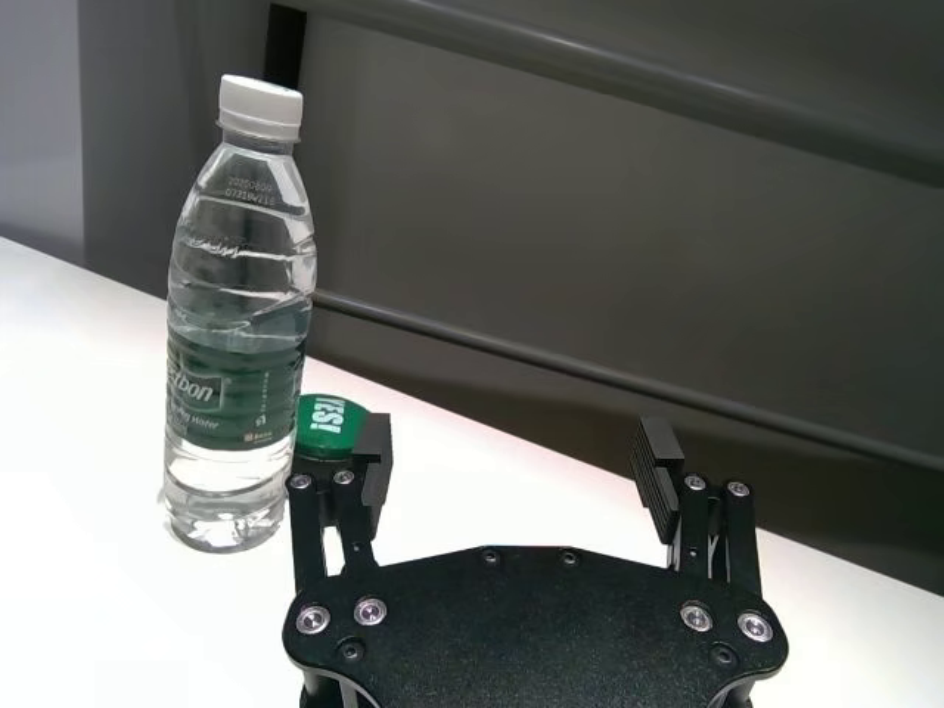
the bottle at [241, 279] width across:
58 millimeters
